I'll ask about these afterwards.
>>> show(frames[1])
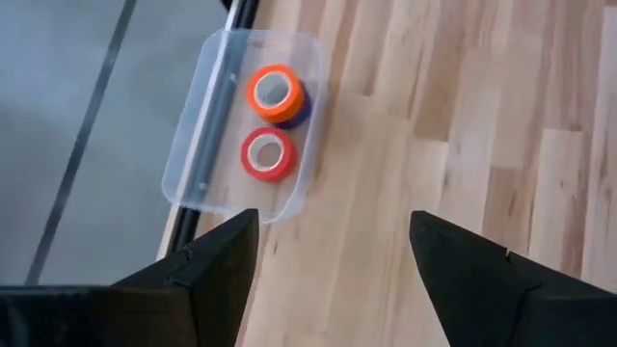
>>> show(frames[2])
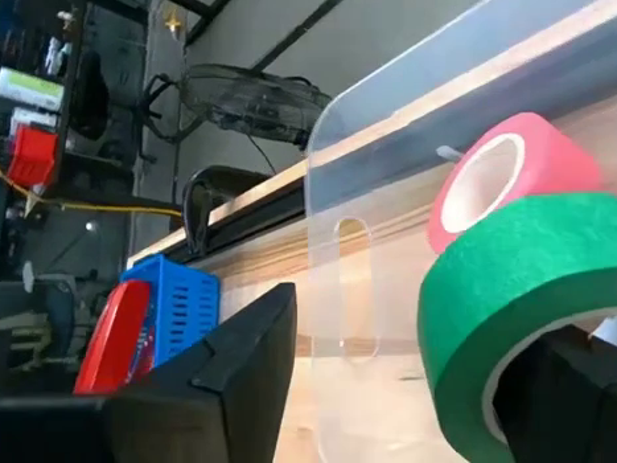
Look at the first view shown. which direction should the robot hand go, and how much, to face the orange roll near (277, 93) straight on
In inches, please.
left: 1.9 inches, then up: 0.9 inches
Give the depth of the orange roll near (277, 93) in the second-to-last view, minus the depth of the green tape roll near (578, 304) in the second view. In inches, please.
11.1 inches
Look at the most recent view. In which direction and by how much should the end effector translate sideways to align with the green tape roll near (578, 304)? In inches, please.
right: 1.1 inches
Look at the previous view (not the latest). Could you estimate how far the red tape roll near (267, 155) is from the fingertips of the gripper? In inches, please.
roughly 11.0 inches
